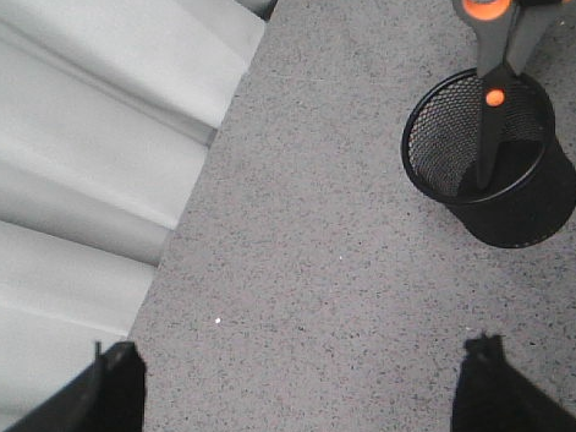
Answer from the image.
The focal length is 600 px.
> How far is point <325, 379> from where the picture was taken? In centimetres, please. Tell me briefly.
Looks like 45.5 cm.
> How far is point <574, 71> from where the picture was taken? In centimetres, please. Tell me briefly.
Looks like 43.1 cm.
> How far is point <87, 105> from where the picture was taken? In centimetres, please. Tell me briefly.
Looks like 51.6 cm.
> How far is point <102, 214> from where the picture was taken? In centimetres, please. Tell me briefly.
Looks like 56.2 cm.
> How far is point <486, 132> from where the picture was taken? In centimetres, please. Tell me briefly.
Looks like 36.7 cm.
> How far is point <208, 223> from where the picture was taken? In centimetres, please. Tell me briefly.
Looks like 58.3 cm.
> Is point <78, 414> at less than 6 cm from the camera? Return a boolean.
false
